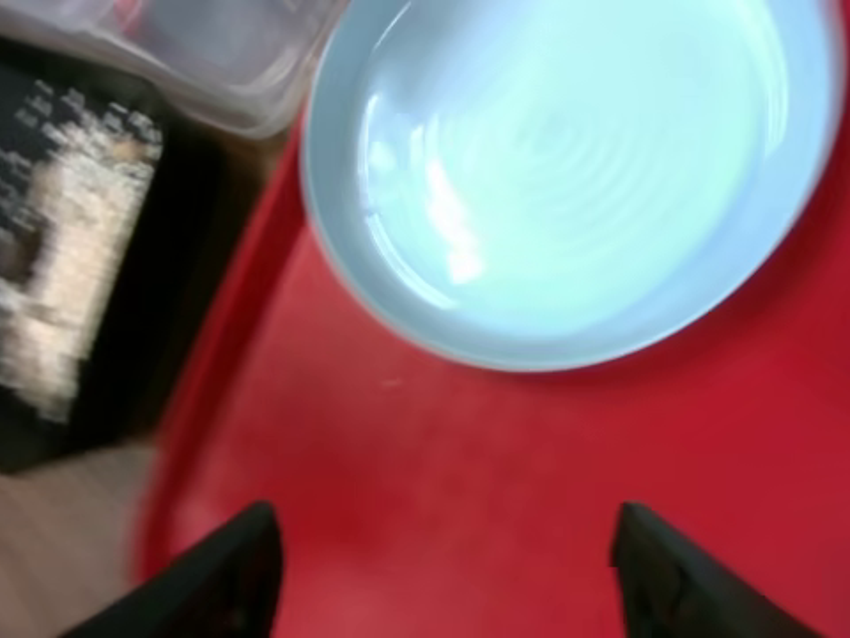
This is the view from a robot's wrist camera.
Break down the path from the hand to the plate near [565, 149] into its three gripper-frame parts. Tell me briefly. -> Estimate: 1.7 inches right, 1.5 inches up and 5.9 inches forward.
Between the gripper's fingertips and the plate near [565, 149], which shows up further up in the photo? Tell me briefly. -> In the photo, the plate near [565, 149] appears further up.
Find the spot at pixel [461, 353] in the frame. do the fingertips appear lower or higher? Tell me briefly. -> The fingertips are lower in the frame.
